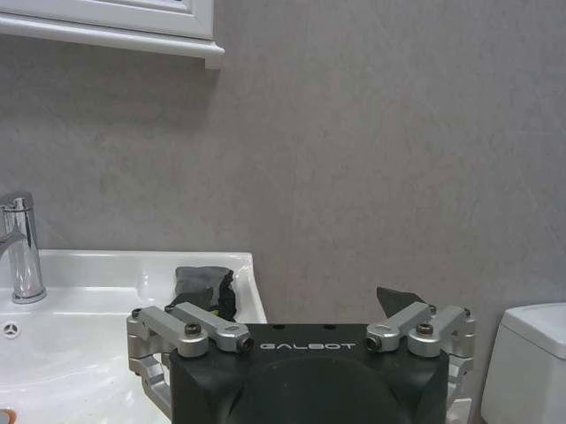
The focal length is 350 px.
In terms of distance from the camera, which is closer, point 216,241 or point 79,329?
point 79,329

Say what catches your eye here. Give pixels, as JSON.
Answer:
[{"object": "dark towel", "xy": [209, 287]}]

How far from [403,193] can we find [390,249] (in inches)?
5.31

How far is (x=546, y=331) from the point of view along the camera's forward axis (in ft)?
2.58

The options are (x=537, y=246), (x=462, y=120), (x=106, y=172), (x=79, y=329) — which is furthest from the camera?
(x=537, y=246)

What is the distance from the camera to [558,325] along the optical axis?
2.670ft

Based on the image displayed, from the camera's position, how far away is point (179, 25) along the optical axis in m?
0.53

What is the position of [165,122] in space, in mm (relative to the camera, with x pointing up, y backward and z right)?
(175, -656, -214)

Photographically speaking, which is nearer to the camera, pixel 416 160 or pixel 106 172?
pixel 106 172

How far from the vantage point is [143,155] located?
0.66 metres

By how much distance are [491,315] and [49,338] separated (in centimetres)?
100.9

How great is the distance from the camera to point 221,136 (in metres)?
0.68

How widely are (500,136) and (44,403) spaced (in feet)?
3.41

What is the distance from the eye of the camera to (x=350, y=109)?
72.0 cm

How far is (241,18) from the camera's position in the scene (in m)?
0.64

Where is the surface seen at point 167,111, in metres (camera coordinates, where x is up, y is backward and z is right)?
(0.194, -0.652, -0.210)

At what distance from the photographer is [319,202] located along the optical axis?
0.76 metres

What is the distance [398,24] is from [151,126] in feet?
1.76
